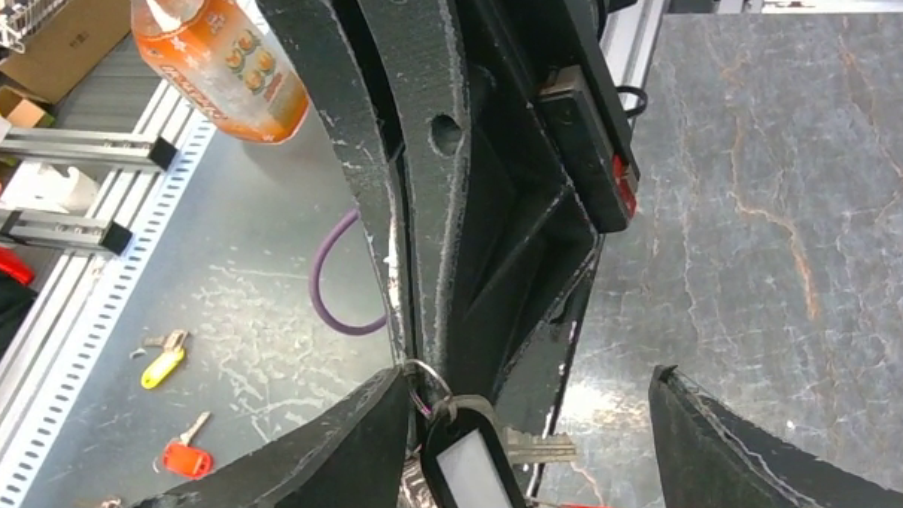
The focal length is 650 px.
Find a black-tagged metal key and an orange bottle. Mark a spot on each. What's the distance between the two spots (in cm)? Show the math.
Black-tagged metal key: pixel (468, 474), depth ≈ 15.7 cm
Orange bottle: pixel (204, 46), depth ≈ 55.3 cm
Gap across the image ≈ 38.0 cm
Depth gap = 55.3 - 15.7 = 39.6 cm
Straight-line distance = √(gap across the image² + depth gap²) = √(38.0² + 39.6²) = 54.9 cm
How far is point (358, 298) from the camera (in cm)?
56.8
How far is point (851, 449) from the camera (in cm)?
41.8
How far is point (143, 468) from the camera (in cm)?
55.6
